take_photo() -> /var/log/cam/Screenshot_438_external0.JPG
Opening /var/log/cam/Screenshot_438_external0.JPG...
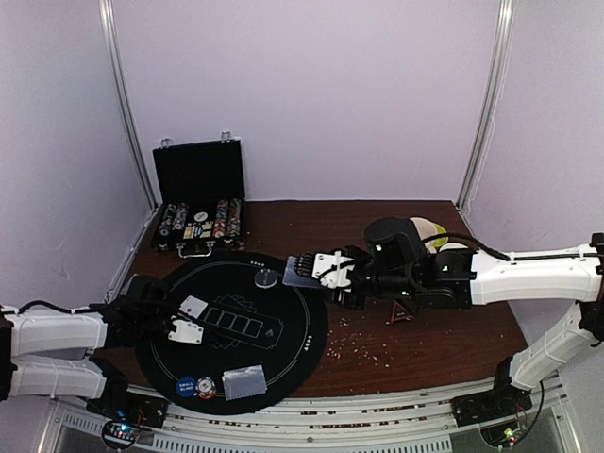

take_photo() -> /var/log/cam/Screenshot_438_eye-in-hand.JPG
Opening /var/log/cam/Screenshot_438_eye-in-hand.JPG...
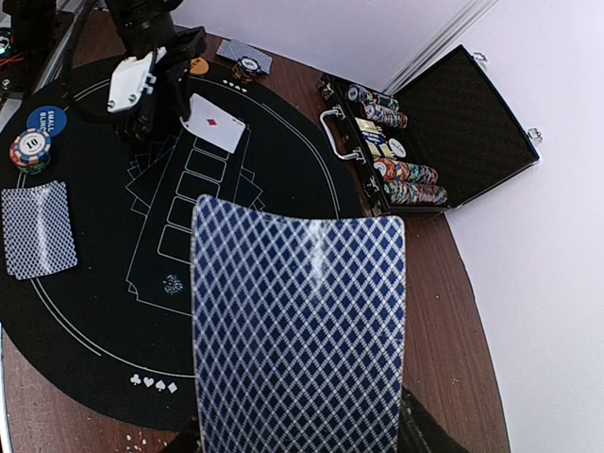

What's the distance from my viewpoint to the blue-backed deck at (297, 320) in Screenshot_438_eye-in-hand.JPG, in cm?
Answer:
~7.3 cm
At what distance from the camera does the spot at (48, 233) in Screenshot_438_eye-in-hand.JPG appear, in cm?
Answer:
~22.1 cm
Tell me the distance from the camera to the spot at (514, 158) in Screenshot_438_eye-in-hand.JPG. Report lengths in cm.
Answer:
~50.0 cm
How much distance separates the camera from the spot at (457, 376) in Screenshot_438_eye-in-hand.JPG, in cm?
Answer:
~43.2 cm
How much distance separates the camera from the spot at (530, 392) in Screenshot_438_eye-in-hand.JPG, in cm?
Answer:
~43.4 cm
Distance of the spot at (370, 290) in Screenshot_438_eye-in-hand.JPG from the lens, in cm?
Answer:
~7.7 cm
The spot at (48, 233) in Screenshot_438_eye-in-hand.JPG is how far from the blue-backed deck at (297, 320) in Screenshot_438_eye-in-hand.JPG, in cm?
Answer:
~27.0 cm
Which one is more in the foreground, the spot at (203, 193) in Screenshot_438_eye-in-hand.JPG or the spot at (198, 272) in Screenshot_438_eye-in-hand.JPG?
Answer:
The spot at (198, 272) in Screenshot_438_eye-in-hand.JPG
